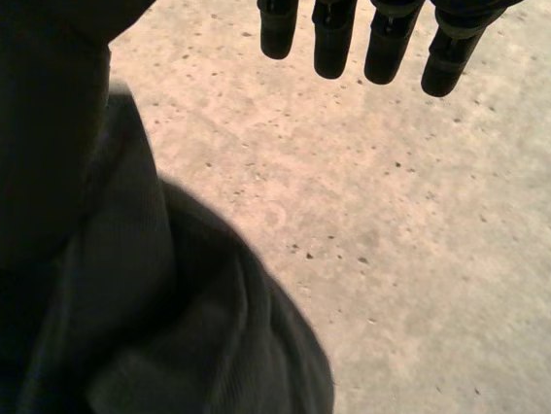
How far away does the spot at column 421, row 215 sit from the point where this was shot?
53.9 centimetres

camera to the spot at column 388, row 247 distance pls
53.3 centimetres

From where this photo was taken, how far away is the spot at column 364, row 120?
55.6 centimetres

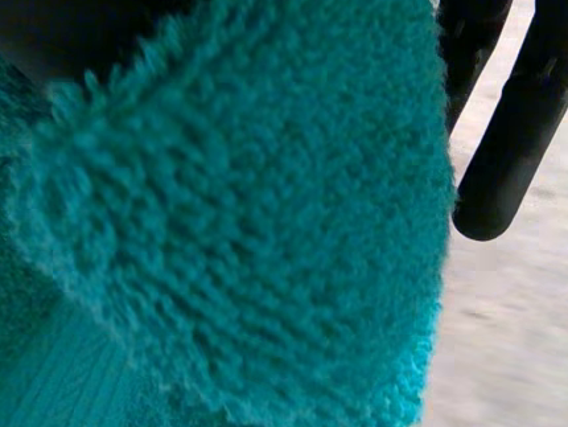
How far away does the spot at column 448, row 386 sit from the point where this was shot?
47.6 centimetres

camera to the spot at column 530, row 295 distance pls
49.9 centimetres

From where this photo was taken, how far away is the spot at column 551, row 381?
47.2 centimetres

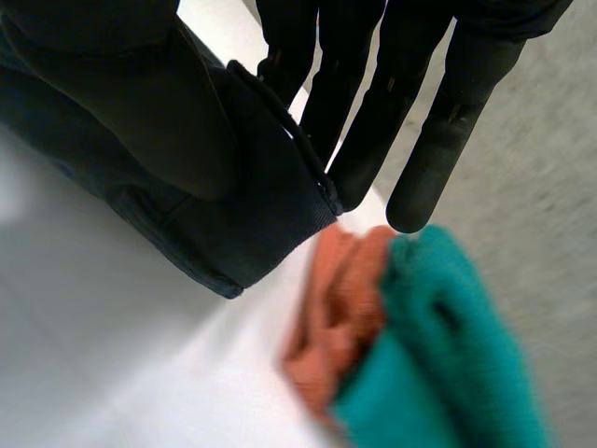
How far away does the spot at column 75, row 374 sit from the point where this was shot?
14.7 centimetres

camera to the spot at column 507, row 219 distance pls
59.1 centimetres

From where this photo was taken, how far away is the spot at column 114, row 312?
17.1 centimetres

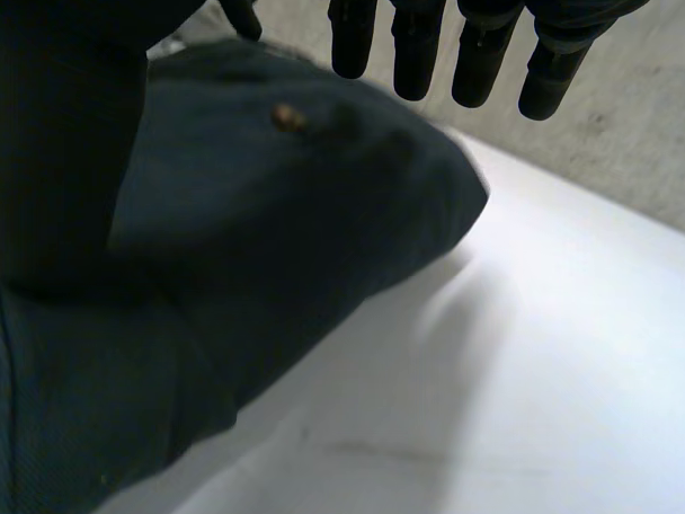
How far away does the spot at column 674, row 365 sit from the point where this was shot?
24.2 centimetres

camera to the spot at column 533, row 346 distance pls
21.7 centimetres

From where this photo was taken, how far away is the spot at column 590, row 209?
46.8 centimetres

